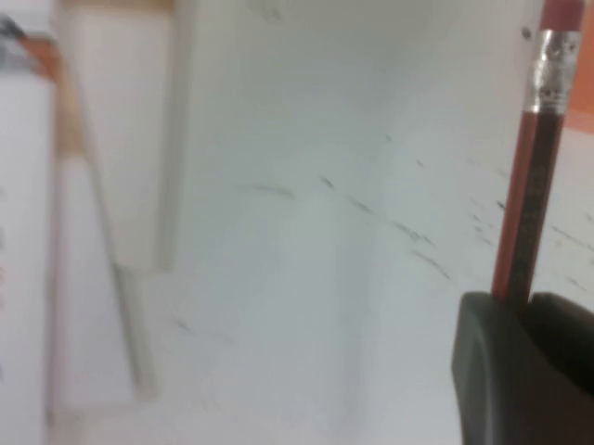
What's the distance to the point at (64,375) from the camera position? It's roughly 0.249 metres from the lens.
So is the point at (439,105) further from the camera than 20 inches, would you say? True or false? False.
